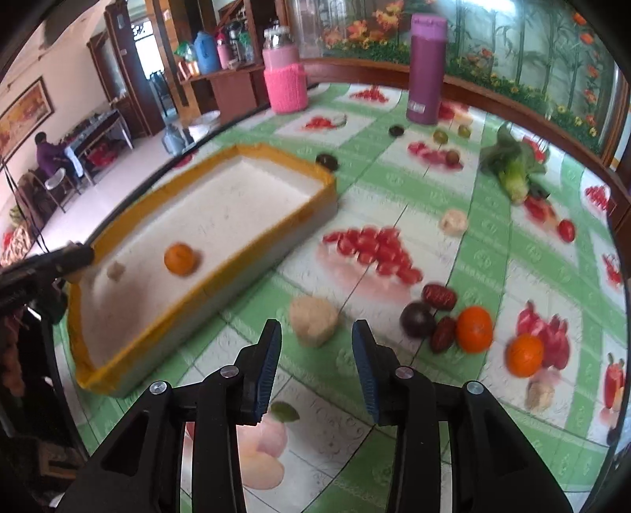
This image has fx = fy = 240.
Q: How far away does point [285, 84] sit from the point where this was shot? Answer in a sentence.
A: Point [285, 84] sits about 36.3 centimetres away.
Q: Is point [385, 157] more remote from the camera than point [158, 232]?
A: yes
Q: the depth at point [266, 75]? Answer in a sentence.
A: It's about 35.6 centimetres away.
